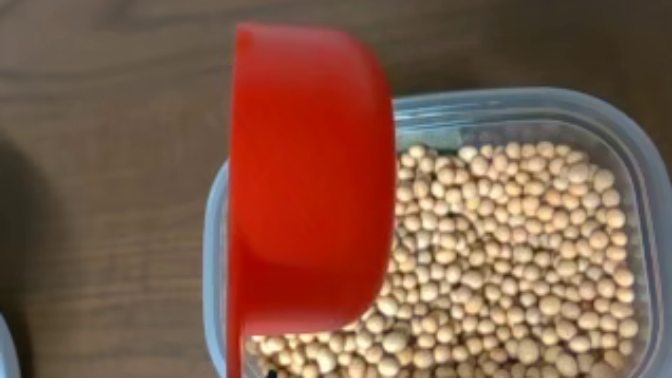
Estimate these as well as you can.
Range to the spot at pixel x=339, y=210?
about 0.097 meters
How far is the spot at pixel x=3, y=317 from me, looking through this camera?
about 0.359 meters
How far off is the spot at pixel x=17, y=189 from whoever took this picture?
about 0.375 meters
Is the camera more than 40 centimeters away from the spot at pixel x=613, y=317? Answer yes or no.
no
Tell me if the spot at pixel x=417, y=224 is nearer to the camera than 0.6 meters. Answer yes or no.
yes
